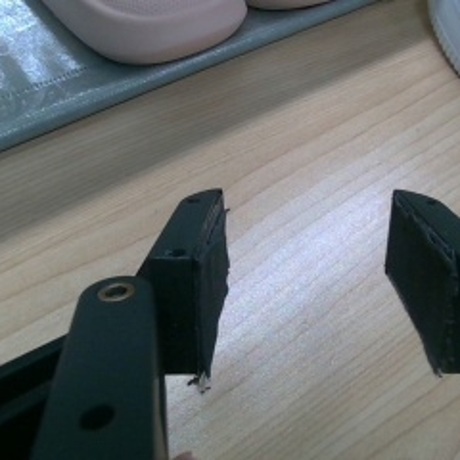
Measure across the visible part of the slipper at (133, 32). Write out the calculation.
True size ≈ 8.1 cm
Opposite edges: (71, 32), (234, 32)
Apparent size = 234 − 71 = 163 px
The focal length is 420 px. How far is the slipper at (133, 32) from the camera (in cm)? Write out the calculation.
Depth = focal length × true size ÷ apparent size = 420 × 8.1 ÷ 163 = 20.9 cm
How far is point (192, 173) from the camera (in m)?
0.190
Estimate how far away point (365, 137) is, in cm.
21.4
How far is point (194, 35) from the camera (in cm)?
20.0
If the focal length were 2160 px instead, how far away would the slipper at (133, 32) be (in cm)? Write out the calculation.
Depth = focal length × true size ÷ apparent size = 2160 × 8.1 ÷ 163 = 107.3 cm
